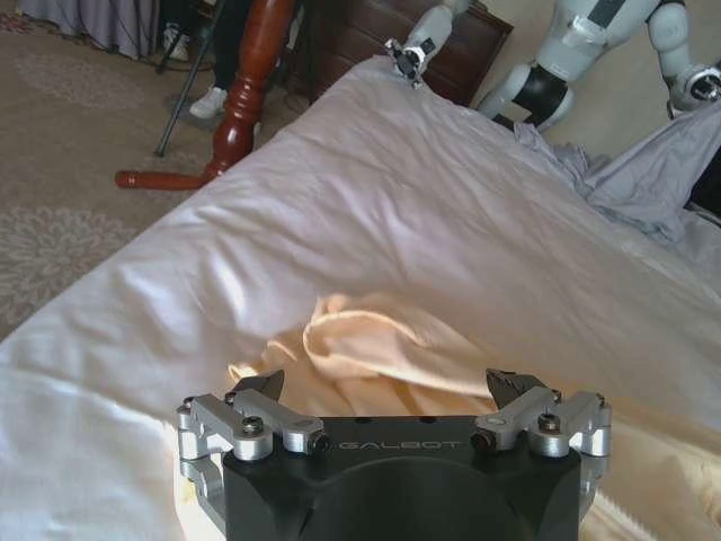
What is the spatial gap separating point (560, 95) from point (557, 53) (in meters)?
0.16

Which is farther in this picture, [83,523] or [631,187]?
[631,187]

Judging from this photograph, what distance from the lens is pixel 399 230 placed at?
579 millimetres

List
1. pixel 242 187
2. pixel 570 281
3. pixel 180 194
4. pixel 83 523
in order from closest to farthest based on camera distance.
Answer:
pixel 83 523, pixel 242 187, pixel 570 281, pixel 180 194

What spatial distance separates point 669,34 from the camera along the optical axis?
1428 mm

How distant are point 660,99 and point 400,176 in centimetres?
319.8

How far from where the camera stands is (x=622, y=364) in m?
0.59

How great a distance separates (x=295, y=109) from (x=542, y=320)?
92.77 inches

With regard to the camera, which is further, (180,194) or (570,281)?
(180,194)

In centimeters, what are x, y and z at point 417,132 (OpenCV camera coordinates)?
(12.0, -31.9, 98.0)

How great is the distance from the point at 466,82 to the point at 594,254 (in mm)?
2225

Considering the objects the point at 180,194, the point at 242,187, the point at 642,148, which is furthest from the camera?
the point at 180,194

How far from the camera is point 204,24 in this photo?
8.197 feet

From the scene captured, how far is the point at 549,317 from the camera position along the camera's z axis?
0.58m

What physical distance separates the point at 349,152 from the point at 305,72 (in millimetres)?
2437

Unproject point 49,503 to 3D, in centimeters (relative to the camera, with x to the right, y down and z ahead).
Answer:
(-14.9, 10.8, 21.0)

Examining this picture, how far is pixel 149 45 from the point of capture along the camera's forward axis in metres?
2.23

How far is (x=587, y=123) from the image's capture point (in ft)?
10.51

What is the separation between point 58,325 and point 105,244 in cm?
104.9

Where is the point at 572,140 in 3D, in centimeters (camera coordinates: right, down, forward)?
(155.1, -101.0, 326.5)

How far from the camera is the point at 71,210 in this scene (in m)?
1.24

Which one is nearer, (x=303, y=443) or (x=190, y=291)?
(x=303, y=443)

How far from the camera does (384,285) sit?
488 millimetres
